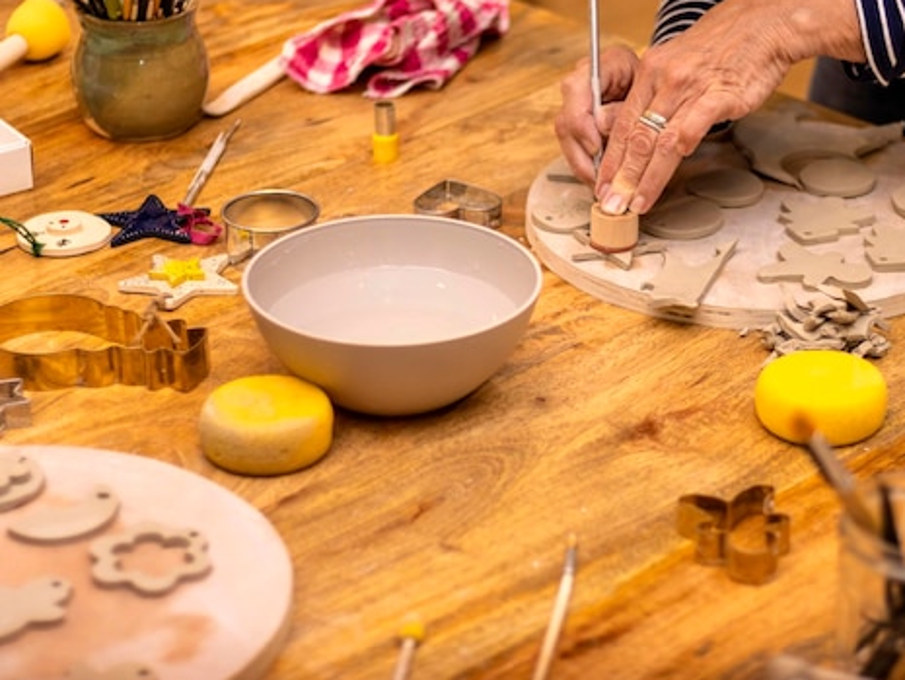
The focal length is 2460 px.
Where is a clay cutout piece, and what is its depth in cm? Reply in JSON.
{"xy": [802, 137], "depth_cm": 167.0}
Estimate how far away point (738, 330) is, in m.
1.476
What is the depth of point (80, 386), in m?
1.407
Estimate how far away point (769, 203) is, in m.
1.590
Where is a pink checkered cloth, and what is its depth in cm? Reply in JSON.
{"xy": [398, 39], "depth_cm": 178.1}
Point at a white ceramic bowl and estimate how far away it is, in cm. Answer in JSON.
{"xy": [394, 308], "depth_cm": 143.5}
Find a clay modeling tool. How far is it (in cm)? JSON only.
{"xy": [594, 65], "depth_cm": 158.5}
